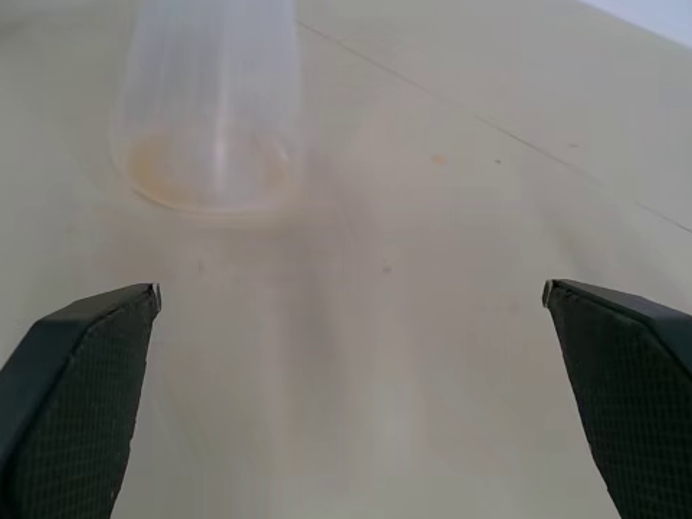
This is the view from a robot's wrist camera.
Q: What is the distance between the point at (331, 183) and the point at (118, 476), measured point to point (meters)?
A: 0.205 meters
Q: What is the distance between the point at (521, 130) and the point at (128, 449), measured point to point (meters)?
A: 0.317 meters
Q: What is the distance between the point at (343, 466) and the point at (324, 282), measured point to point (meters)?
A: 0.078 meters
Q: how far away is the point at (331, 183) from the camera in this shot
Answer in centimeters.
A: 27.0 centimeters
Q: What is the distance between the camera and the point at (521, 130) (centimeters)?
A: 34.8 centimeters
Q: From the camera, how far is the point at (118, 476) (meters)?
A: 0.078 meters
